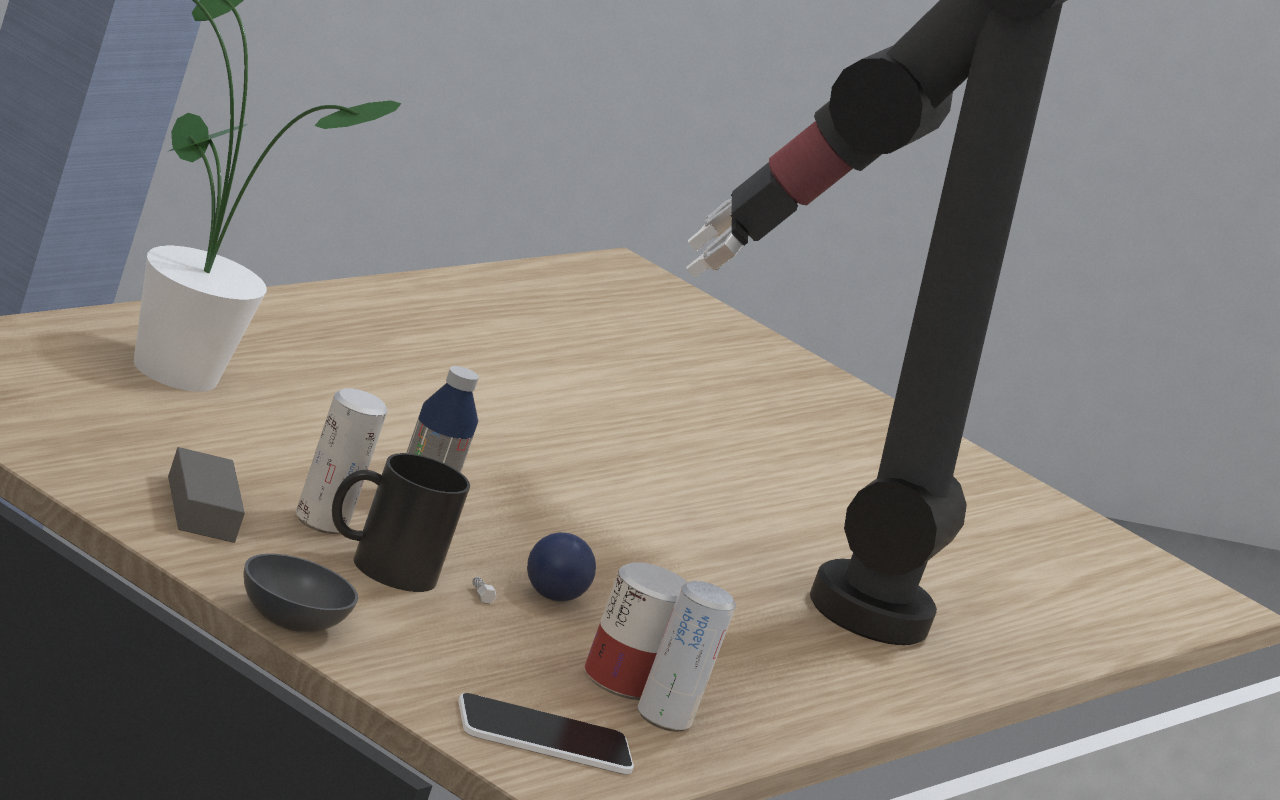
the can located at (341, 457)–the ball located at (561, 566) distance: 0.24 meters
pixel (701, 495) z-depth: 4.66 meters
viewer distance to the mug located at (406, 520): 4.13 meters
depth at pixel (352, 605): 3.98 meters
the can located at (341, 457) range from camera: 4.19 meters
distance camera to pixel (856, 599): 4.43 meters
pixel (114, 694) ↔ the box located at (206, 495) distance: 0.46 meters
